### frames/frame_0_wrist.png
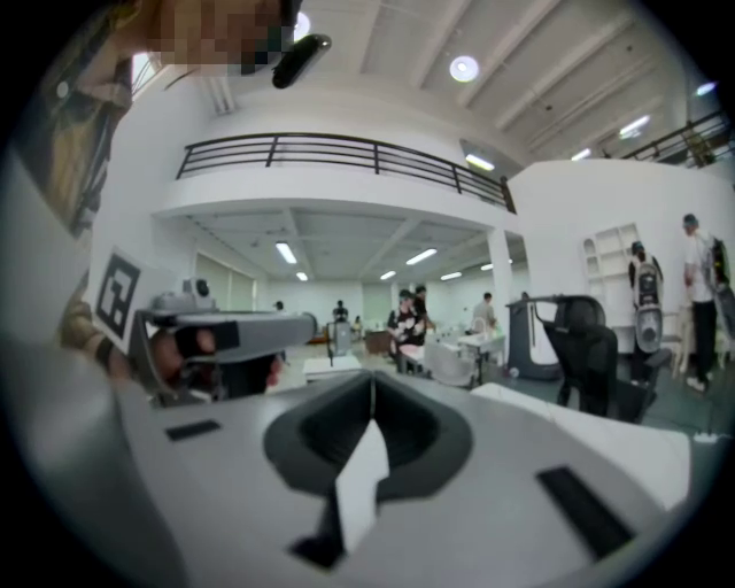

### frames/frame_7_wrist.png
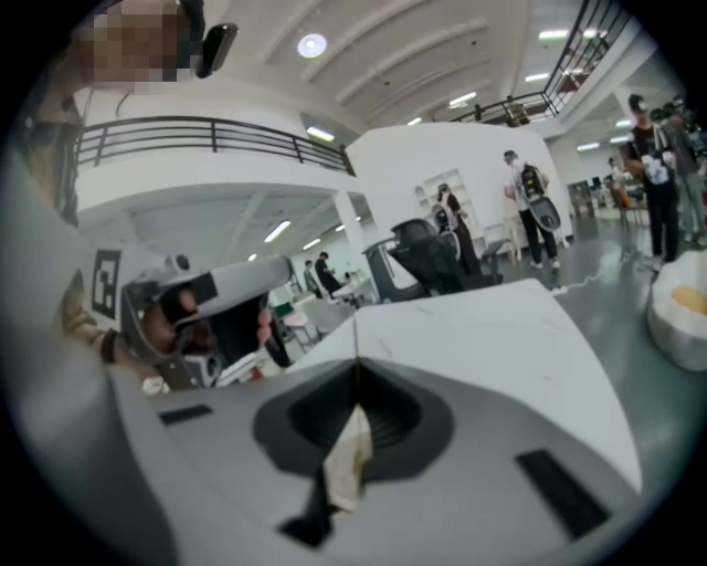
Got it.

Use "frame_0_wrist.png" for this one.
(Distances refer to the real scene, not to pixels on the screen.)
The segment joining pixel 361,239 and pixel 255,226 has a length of 203 cm.
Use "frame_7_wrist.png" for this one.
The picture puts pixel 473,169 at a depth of 229 cm.
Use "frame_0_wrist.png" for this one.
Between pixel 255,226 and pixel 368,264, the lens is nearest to pixel 255,226.
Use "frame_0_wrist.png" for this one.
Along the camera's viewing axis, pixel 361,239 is 343 cm out.
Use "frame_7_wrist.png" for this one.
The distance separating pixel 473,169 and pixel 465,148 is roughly 43 cm.
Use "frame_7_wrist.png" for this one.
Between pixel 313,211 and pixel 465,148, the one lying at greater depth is pixel 313,211.
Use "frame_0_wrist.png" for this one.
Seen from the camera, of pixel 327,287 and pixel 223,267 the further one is pixel 327,287.
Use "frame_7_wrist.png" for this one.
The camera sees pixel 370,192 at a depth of 351 cm.
